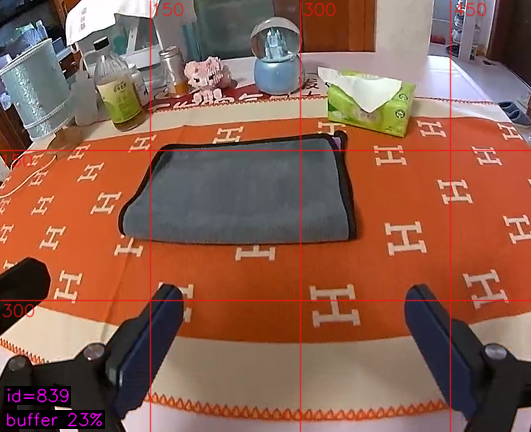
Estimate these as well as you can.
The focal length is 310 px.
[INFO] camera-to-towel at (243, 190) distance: 409 millimeters
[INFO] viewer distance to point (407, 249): 324 millimeters
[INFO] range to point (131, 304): 331 millimeters
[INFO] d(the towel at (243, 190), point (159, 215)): 116 millimeters
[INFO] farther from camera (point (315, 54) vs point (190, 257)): Point (315, 54)
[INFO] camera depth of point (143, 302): 331 millimeters
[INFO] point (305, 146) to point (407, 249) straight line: 211 millimeters
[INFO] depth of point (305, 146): 441 millimeters
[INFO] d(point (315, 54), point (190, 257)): 627 millimeters
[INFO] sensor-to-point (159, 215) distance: 385 millimeters
